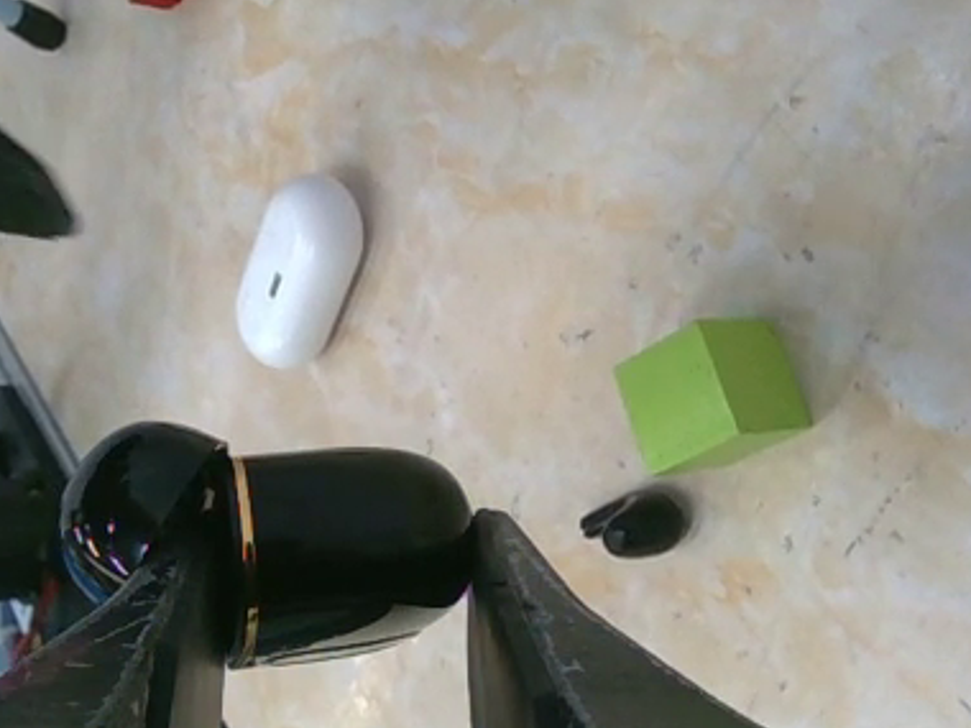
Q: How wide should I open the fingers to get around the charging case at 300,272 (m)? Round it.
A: Something like 0.03 m.
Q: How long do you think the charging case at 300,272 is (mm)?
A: Around 65 mm, longest side.
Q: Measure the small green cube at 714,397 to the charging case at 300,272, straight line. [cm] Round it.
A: They're about 16 cm apart.
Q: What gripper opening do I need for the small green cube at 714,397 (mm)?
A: Probably around 35 mm.
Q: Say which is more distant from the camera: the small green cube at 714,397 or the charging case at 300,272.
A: The charging case is farther.
